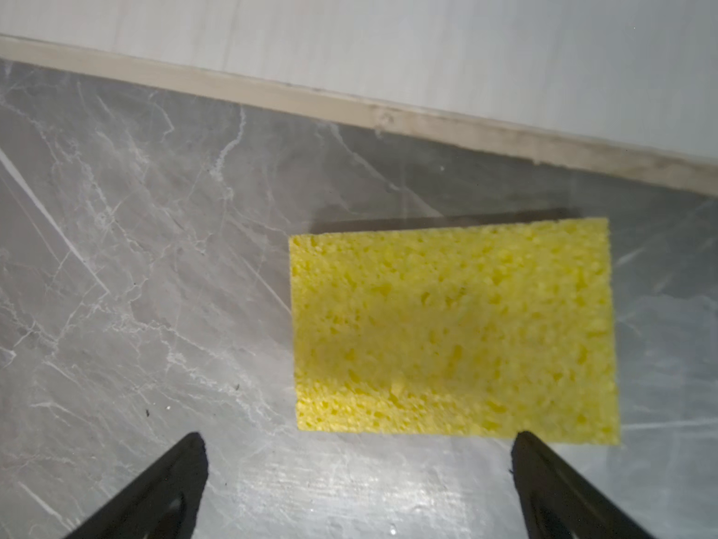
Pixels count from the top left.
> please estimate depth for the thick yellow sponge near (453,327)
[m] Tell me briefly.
The z-distance from the camera to the thick yellow sponge near (453,327) is 0.124 metres.
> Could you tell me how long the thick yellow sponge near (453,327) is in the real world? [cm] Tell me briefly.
The physical length of the thick yellow sponge near (453,327) comes to roughly 12.2 centimetres.
